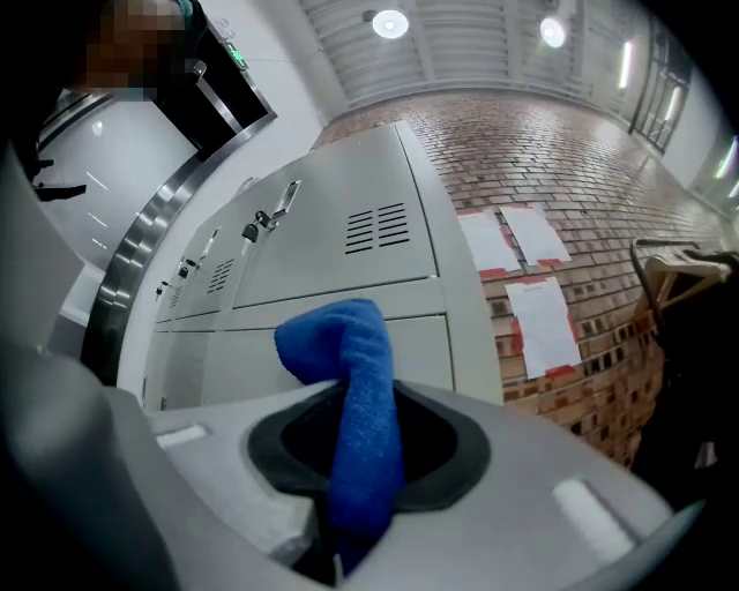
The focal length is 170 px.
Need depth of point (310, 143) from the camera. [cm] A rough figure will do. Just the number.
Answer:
174
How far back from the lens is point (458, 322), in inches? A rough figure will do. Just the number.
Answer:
5
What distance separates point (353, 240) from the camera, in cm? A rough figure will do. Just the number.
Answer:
18
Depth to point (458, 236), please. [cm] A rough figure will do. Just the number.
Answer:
14
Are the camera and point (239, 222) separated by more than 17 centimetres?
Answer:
yes
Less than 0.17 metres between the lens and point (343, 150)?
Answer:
no
